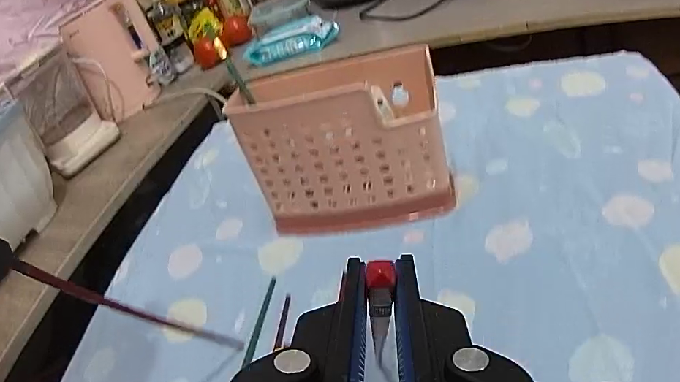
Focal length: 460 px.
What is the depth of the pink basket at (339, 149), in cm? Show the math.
Real span: about 18.2 cm
Opposite edges: (249, 165), (440, 126)
Span in the image = sqrt((440 - 249)^2 + (165 - 126)^2) = 195 px
Depth = focal length * real span / span in the image = 460 * 18.2 / 195 = 42.9 cm
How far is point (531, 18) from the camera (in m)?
0.705
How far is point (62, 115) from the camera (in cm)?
72.8
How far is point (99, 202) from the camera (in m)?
0.549
